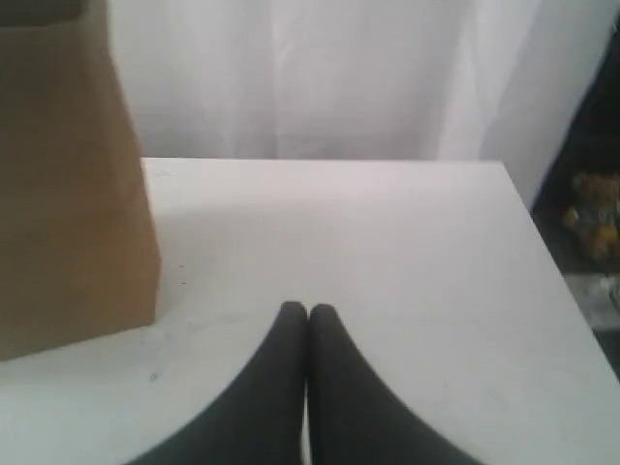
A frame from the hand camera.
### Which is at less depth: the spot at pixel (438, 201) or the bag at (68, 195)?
The bag at (68, 195) is nearer the lens.

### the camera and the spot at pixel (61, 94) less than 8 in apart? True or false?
false

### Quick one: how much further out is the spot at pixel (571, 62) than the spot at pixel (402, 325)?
By about 7.7 in.

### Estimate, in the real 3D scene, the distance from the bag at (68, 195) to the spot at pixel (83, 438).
Straight line: 7.5 in.

